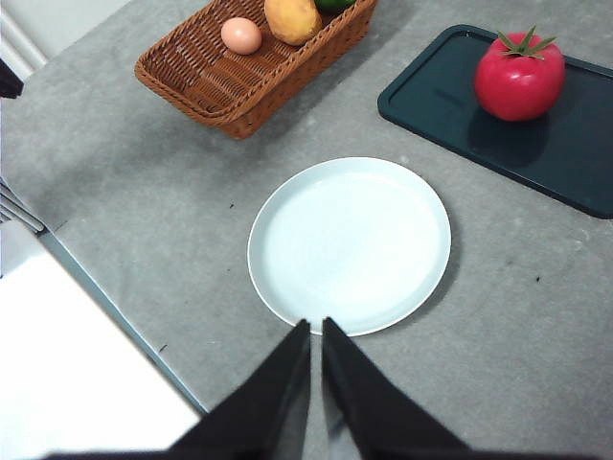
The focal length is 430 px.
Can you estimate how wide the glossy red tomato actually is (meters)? A grasp on the glossy red tomato requires a jaw opening of about 0.077m.
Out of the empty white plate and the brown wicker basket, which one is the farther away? Of the pair the empty white plate and the brown wicker basket, the one farther out is the brown wicker basket.
